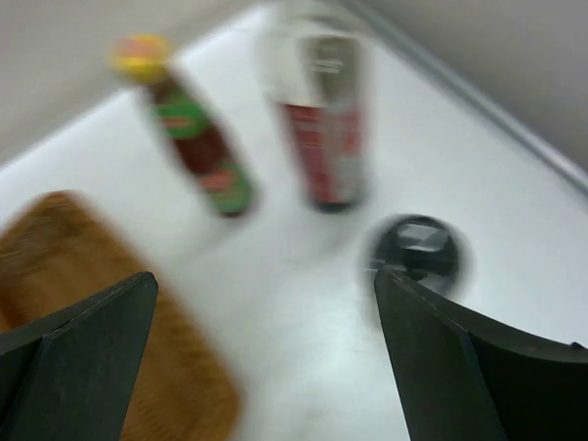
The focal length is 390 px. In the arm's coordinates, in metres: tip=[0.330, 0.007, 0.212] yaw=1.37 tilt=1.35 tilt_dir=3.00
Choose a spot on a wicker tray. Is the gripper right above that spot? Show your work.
Wicker tray: at (55, 257)
Spot straight below the gripper: (331, 355)
Offset right in the image ≈ -0.287 m
Offset up in the image ≈ 0.110 m
Image right, in the arm's axes = (cos(yaw), sin(yaw)) = (cos(1.37), sin(1.37)) = (0.199, 0.980)
Image up, in the arm's axes = (-sin(yaw), cos(yaw)) = (-0.980, 0.199)
Move = offset right · image right + offset up · image up = -0.287 · (0.199, 0.980) + 0.110 · (-0.980, 0.199) = (-0.165, -0.259) m
Goal = tip + move = (0.330, 0.007) + (-0.165, -0.259) = (0.165, -0.252) m
Length of the move = √((-0.165)² + (-0.259)²) = 0.307 m
Lined up (within 0.02 m)? 0.307 ≥ 0.02, so no
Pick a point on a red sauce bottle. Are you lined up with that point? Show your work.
Red sauce bottle: at (195, 138)
Spot straight below the gripper: (331, 355)
Offset right in the image ≈ -0.073 m
Offset up in the image ≈ 0.137 m
Image right, in the arm's axes = (cos(yaw), sin(yaw)) = (cos(1.37), sin(1.37)) = (0.199, 0.980)
Image up, in the arm's axes = (-sin(yaw), cos(yaw)) = (-0.980, 0.199)
Move = offset right · image right + offset up · image up = -0.073 · (0.199, 0.980) + 0.137 · (-0.980, 0.199) = (-0.149, -0.044) m
Goal = tip + move = (0.330, 0.007) + (-0.149, -0.044) = (0.181, -0.037) m
Length of the move = √((-0.149)² + (-0.044)²) = 0.155 m
Lined up (within 0.02 m)? 0.155 ≥ 0.02, so no
